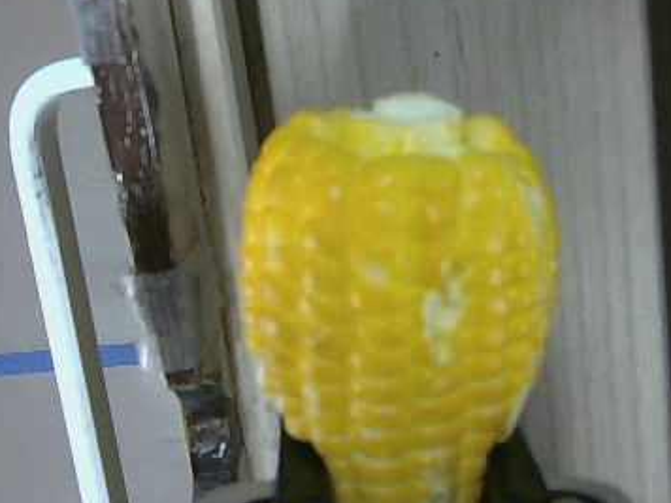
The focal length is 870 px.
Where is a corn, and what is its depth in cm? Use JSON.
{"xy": [402, 243], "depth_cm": 11.6}
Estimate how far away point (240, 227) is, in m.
0.193
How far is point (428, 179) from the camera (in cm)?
11.8
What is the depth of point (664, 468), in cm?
23.2
